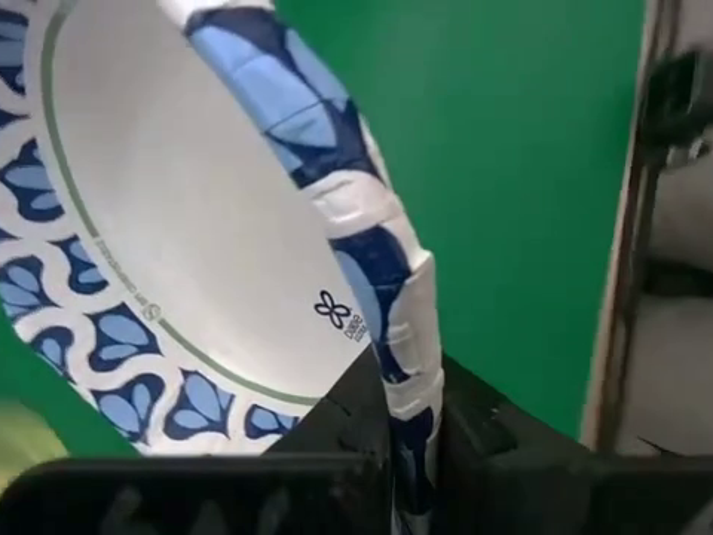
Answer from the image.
1. Next: the spot at pixel x=465, y=513 or the spot at pixel x=262, y=336, which is closer to the camera?
A) the spot at pixel x=465, y=513 B) the spot at pixel x=262, y=336
A
2. Tell me the distance from the camera to the spot at pixel x=479, y=43.
A) 20 cm B) 57 cm C) 34 cm D) 95 cm
C
3. Is the spot at pixel x=413, y=165 more in the foreground than the spot at pixel x=5, y=225?
A) Yes B) No
B
